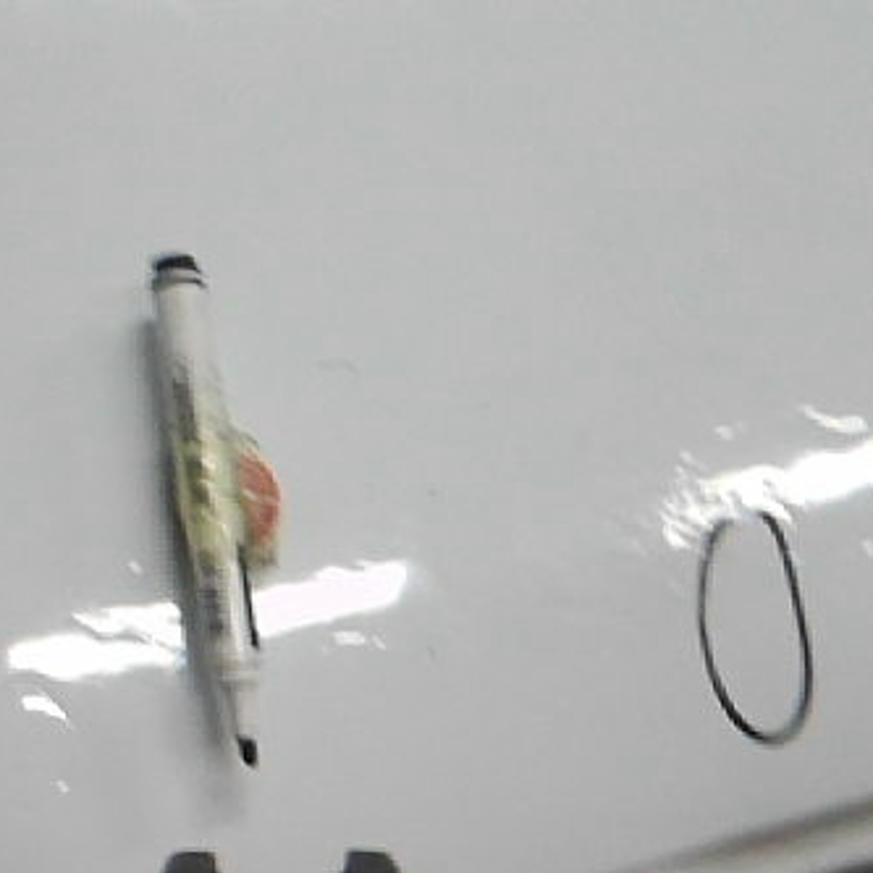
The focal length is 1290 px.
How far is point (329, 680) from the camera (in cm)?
37.1
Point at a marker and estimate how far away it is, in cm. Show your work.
Position in the image: (203, 431)
Edges: (184, 256), (236, 749)
Size in the image = √((236 - 184)² + (749 - 256)²) = 496 px
Real size ≈ 13.3 cm
Distance = focal length · real size / size in the image = 1290 · 13.3 / 496 = 34.6 cm
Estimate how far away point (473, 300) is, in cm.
39.3
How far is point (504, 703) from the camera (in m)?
0.384
